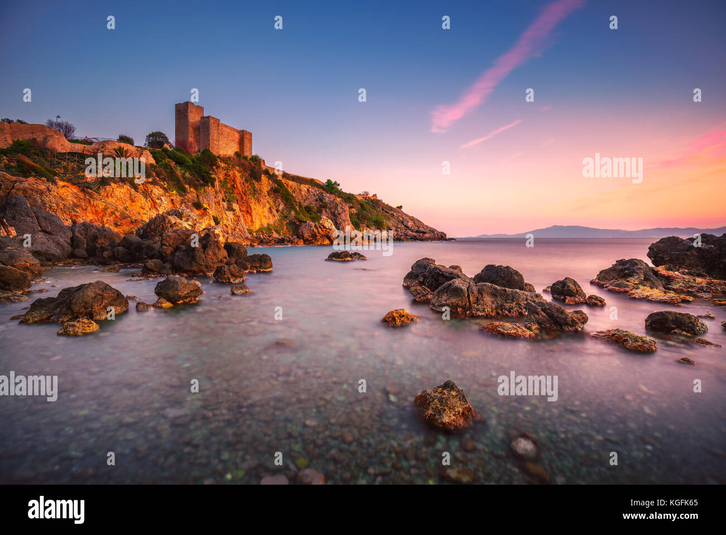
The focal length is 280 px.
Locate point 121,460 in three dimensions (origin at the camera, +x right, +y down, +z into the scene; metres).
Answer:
(-2.72, 2.17, 3.17)

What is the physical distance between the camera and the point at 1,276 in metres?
10.8

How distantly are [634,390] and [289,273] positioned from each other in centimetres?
1927

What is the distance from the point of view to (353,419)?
13.1 ft

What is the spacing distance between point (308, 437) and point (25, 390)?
16.4 feet

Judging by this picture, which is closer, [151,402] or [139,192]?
[151,402]

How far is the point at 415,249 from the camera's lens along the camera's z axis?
6138cm

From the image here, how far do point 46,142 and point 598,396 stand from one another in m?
57.8

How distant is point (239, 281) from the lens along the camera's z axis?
1579 cm

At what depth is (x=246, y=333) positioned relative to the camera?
7.71 meters

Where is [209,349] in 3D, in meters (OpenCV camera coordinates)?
(-3.57, 1.89, 6.53)

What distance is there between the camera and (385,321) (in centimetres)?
875

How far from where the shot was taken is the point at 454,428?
377 centimetres

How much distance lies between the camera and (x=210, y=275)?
18.0 metres

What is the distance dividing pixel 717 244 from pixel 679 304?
8440mm

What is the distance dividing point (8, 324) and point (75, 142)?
190 ft

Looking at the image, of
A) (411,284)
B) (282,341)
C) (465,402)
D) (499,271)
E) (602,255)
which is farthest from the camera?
(602,255)

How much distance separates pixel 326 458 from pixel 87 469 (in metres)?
2.57

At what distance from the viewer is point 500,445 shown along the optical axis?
352 cm

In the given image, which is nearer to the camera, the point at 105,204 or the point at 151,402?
the point at 151,402

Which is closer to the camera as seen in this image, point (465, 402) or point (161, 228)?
point (465, 402)

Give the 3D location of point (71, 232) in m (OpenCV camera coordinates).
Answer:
(-23.87, -2.88, 23.05)

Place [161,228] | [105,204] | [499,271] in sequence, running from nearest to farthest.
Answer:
[499,271] → [161,228] → [105,204]
